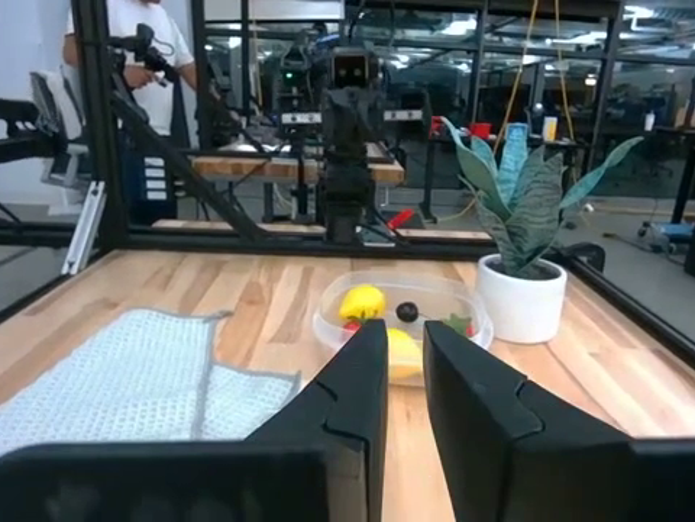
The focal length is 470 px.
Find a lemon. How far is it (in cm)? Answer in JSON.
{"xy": [362, 302], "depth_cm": 48.7}
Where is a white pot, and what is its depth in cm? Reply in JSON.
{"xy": [521, 308], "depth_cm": 50.0}
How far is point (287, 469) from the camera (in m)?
0.034
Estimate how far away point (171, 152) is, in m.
0.711
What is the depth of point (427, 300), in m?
0.534
